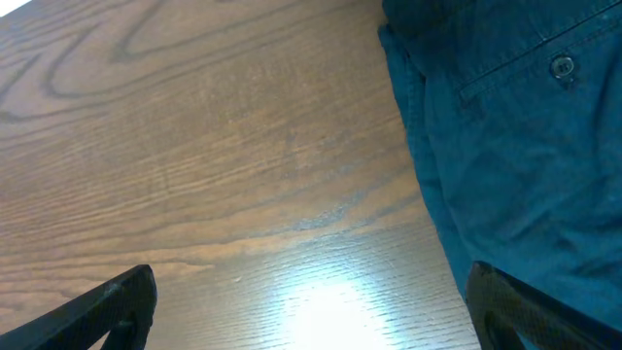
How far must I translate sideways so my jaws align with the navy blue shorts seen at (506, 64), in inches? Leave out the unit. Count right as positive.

+5.7

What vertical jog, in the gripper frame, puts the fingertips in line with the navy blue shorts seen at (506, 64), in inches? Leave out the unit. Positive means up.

+1.9

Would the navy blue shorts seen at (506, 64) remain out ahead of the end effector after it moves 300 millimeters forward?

Nope.

